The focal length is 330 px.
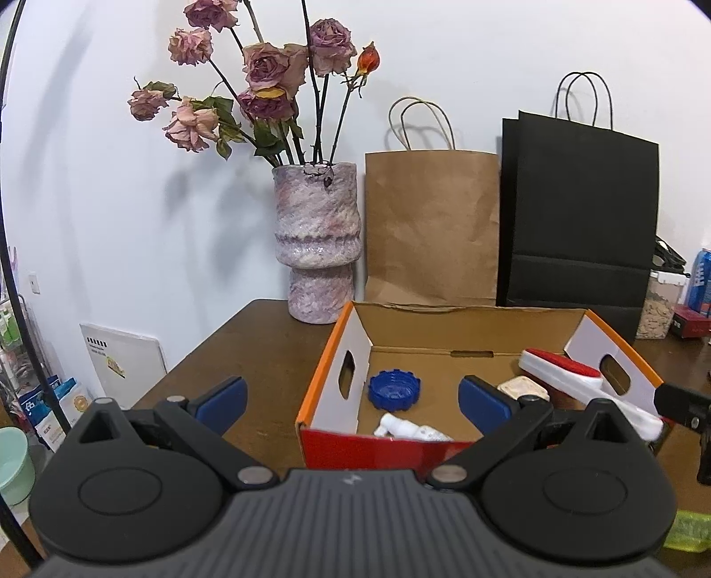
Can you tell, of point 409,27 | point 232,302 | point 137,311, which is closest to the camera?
point 409,27

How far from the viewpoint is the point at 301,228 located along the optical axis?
441 millimetres

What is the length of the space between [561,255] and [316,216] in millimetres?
344

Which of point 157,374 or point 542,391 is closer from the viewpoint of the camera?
point 542,391

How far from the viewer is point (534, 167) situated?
0.367 m

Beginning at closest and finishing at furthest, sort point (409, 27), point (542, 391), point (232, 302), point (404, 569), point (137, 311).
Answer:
point (404, 569) → point (542, 391) → point (409, 27) → point (232, 302) → point (137, 311)

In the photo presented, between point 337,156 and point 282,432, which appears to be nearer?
point 282,432

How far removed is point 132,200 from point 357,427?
2.352ft

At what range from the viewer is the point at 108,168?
61.8cm

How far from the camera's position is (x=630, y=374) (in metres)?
0.251

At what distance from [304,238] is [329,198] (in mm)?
65

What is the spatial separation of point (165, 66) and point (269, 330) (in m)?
0.616

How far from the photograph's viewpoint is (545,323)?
0.380m

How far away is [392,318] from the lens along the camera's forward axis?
1.342ft

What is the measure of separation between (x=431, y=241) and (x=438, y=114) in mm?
211

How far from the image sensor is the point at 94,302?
0.788 m

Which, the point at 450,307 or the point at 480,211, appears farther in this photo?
the point at 480,211

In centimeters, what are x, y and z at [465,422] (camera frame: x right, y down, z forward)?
(11.0, 12.4, 29.6)

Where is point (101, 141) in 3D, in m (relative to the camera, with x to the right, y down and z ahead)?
(-0.642, -0.395, 0.596)

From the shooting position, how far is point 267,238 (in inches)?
23.55

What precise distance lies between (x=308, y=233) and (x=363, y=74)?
226mm

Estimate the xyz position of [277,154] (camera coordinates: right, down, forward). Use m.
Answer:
(-0.108, -0.202, 0.435)

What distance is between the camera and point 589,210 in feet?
1.189
